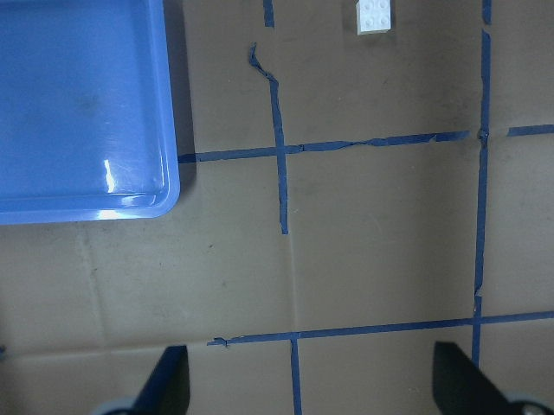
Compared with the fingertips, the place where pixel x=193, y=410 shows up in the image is lower.
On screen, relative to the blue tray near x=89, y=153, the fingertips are lower.
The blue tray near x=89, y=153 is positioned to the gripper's left.
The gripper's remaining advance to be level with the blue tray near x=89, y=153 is 31.8 cm.
